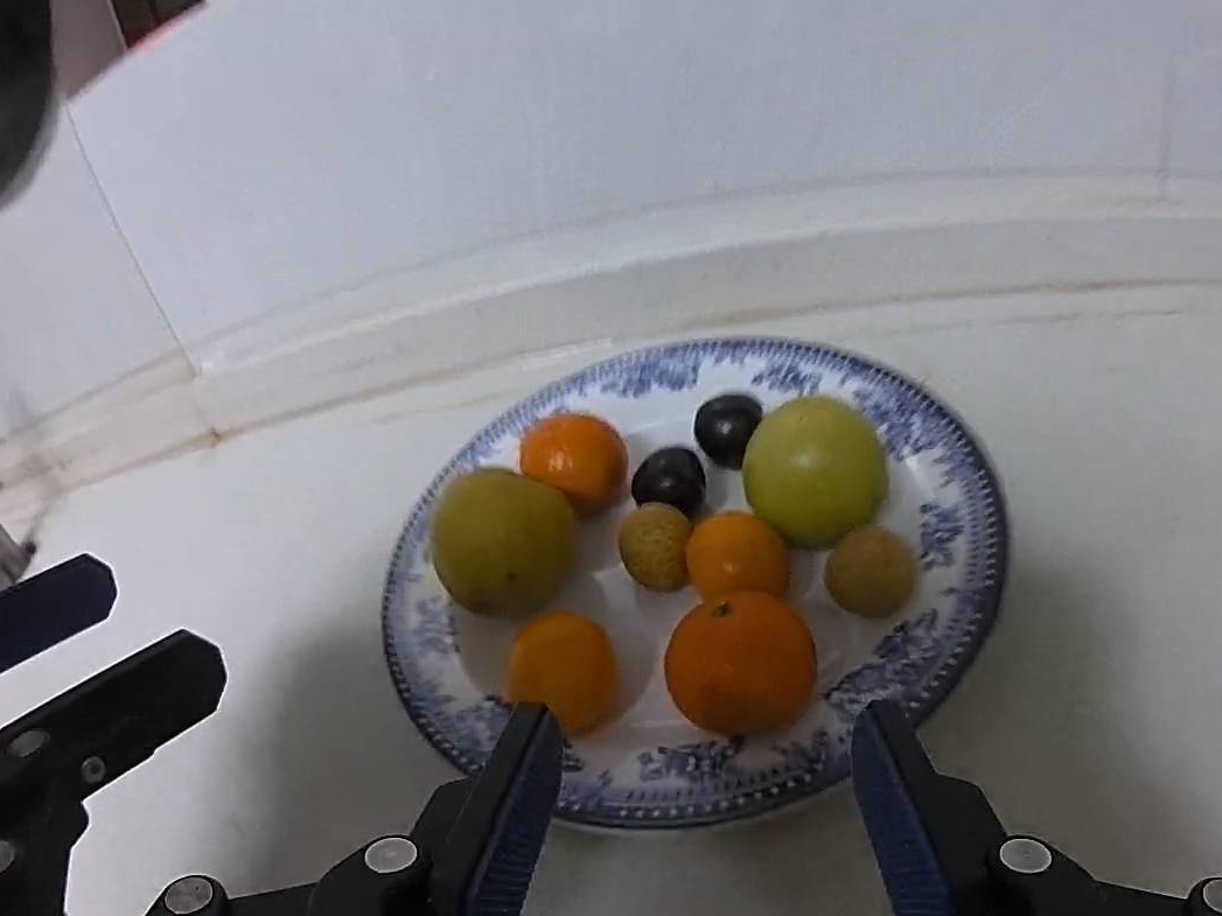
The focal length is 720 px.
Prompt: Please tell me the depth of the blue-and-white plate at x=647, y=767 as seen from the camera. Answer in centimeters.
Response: 18.3 cm

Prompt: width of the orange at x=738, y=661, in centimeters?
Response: 3.9 cm

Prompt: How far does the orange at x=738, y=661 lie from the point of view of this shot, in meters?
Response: 0.177 m

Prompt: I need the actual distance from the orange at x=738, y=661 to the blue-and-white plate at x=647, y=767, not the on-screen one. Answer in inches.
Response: 1.5 in

